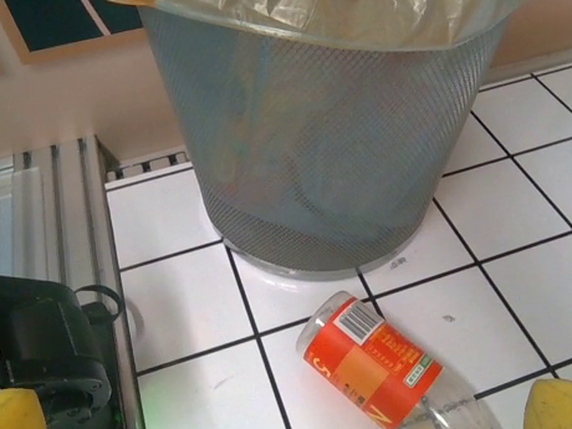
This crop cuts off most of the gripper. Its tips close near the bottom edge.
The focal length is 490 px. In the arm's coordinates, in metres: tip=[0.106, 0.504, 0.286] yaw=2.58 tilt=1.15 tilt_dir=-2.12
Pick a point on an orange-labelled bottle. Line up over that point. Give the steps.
Orange-labelled bottle: pixel (369, 366)
Where the gripper would land: below the picture
Error right in the picture ≈ 0.053 m
Error up in the picture ≈ 0.100 m
Picture right, in the arm's axes = (cos(yaw), sin(yaw)) = (cos(2.58), sin(2.58)) = (-0.846, 0.533)
Picture up, in the arm's axes = (-sin(yaw), cos(yaw)) = (-0.533, -0.846)
Move = error right × picture right + error up × picture up = 0.053 × (-0.846, 0.533) + 0.100 × (-0.533, -0.846) = (-0.098, -0.056) m
New position = tip + move = (0.106, 0.504) + (-0.098, -0.056) = (0.008, 0.448) m
Length of the move = √((-0.098)² + (-0.056)²) = 0.113 m
Already lined up (within 0.02 m)? 0.113 ≥ 0.02, so no
